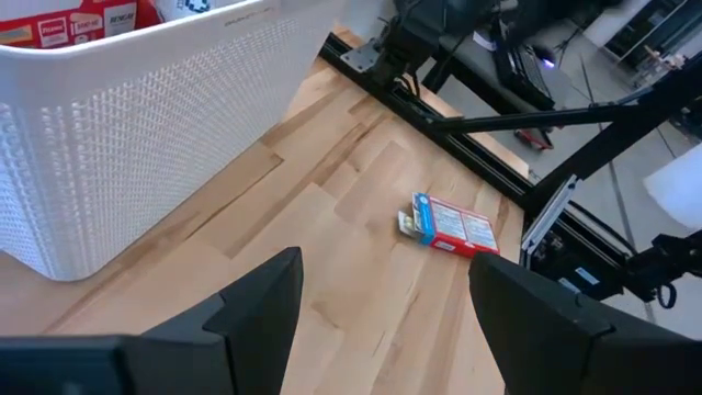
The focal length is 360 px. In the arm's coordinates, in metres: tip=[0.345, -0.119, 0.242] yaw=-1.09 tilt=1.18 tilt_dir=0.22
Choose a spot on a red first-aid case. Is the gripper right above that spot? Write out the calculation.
Red first-aid case: at (103, 18)
Spot straight below the gripper: below the picture
Gap right in the picture ≈ -0.211 m
Gap up in the picture ≈ 0.330 m
Picture right, in the arm's axes = (cos(yaw), sin(yaw)) = (cos(-1.09), sin(-1.09)) = (0.462, -0.887)
Picture up, in the arm's axes = (-sin(yaw), cos(yaw)) = (0.887, 0.462)
Move = gap right × picture right + gap up × picture up = -0.211 × (0.462, -0.887) + 0.330 × (0.887, 0.462) = (0.195, 0.340) m
Target = tip + move = (0.345, -0.119) + (0.195, 0.340) = (0.540, 0.221) m
Length of the move = √(0.195² + 0.340²) = 0.392 m
Lined up (within 0.02 m)? 0.392 ≥ 0.02, so no
